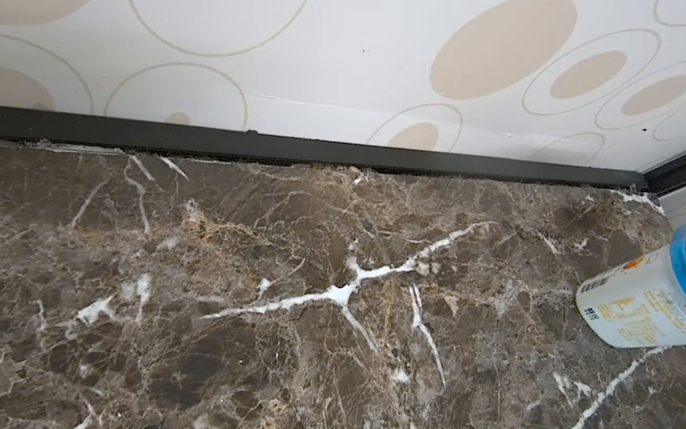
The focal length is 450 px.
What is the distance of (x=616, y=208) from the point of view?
0.570 m

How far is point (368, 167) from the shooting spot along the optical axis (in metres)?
0.402

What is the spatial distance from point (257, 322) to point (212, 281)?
37mm

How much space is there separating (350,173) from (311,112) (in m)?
0.055

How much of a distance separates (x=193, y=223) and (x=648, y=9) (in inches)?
14.11

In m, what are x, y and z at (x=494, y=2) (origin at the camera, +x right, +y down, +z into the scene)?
(0.097, -0.130, 0.319)

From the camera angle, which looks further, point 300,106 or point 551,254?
point 551,254

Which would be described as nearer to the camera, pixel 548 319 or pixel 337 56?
pixel 337 56

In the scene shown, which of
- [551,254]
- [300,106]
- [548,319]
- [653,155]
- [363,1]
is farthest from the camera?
[653,155]

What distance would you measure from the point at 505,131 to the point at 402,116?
0.437 ft

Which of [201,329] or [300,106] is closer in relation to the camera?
[201,329]

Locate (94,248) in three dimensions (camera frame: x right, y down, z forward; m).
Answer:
(-0.143, 0.018, 0.241)

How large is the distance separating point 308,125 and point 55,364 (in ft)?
0.803

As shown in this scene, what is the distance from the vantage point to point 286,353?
0.928ft

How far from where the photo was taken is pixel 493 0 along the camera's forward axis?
31.7cm

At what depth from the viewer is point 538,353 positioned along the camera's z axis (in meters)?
0.406

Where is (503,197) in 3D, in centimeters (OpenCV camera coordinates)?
(14.9, -1.4, 46.6)

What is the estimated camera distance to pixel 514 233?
0.454m

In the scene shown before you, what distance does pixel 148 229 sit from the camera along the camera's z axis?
10.33 inches

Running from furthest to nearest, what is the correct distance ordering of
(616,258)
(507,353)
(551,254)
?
(616,258), (551,254), (507,353)

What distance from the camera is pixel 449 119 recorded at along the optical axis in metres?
0.436

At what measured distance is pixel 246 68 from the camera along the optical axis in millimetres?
305

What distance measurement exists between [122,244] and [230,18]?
14.1cm
